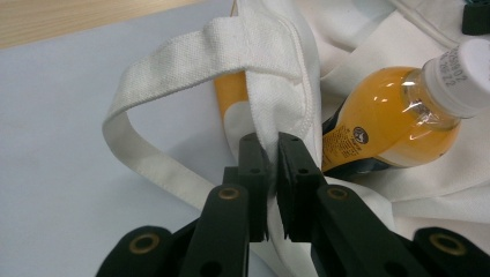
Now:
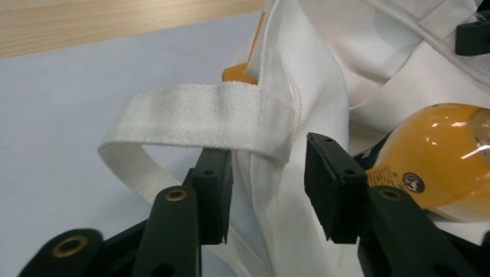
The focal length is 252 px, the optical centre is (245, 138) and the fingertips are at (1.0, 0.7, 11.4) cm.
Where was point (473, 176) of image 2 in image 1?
[403, 125]
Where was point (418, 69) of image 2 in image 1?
[384, 37]
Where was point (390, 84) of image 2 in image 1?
[356, 53]
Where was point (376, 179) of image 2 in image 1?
[337, 137]
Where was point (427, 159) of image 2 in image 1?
[369, 115]
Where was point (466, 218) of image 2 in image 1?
[404, 163]
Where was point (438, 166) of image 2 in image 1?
[378, 120]
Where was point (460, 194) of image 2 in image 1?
[394, 141]
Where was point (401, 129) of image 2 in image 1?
[353, 93]
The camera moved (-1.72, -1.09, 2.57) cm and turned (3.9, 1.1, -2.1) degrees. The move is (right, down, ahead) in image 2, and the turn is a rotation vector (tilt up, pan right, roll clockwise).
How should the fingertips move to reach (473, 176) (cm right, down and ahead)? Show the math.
Match in image 1: (403, 125)
Lens distortion: small
With the camera's turn undone = (403, 125) rotated by (-3.9, -1.1, 2.1) degrees = (396, 148)
Disparity in x = 396 - 473 = -77 px
Pixels from centre = 396 - 245 = 151 px
Depth = (focal length * move right - pixels from centre * move ahead) / disparity = (252 * (-1.72) - 151 * 2.57) / (-77) = (-433.44 - 388.07) / (-77) = -821.51 / (-77) = 10.7 cm
Right of the camera = (x - centre x) * depth / focal length = (473 - 245) * 10.7 / 252 = 9.7 cm
Down from the camera = (y - centre y) * depth / focal length = (176 - 138) * 10.7 / 252 = 1.6 cm
From the fingertips = (right, down, depth) - fingertips = (9.7, 1.6, 10.7) - (1.0, 0.7, 11.4) = (8.7, 0.9, -0.7) cm
Between the fingers? no
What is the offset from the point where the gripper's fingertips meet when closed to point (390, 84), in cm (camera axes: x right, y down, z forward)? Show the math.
Match in image 1: (356, 53)
Lens distortion: small
With the camera's turn undone = (356, 53) rotated by (-3.9, -1.1, 2.1) degrees = (351, 76)
Disparity in x = 351 - 390 = -39 px
Pixels from centre = 351 - 245 = 106 px
Depth = (focal length * move right - pixels from centre * move ahead) / disparity = (252 * (-1.72) - 106 * 2.57) / (-39) = (-433.44 - 272.42) / (-39) = -705.86 / (-39) = 18.1 cm
Right of the camera = (x - centre x) * depth / focal length = (390 - 245) * 18.1 / 252 = 10.4 cm
Down from the camera = (y - centre y) * depth / focal length = (84 - 138) * 18.1 / 252 = -3.9 cm
From the fingertips = (right, down, depth) - fingertips = (10.4, -3.9, 18.1) - (1.0, 0.7, 11.4) = (9.4, -4.6, 6.7) cm
Between the fingers? no
